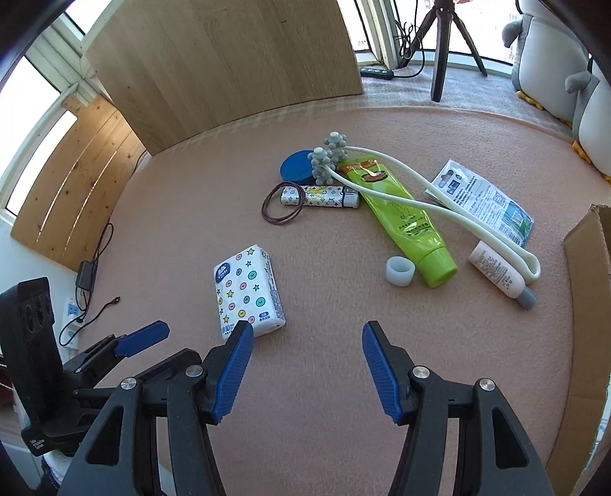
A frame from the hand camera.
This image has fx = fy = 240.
Input: What is the distance between the camera and the printed sachet seen at (483, 198)? Measure in cm.
Output: 16.6
Input: From the camera, how far is the white tissue pack seen at (248, 292)? Measure in cm.
Output: 18.9
Input: whats closer to the camera the small white bottle seen at (500, 277) or the green tube seen at (405, 218)
Output: small white bottle
Input: Where along the depth axis is the patterned tube seen at (321, 197), counting from the camera? Measure in cm.
Output: 22.3
Input: Give me the depth of the white neck massager seen at (432, 210). Measure in cm.
Output: 16.6
Input: Report the depth value at point (142, 388). Measure in cm.
Output: 6.1
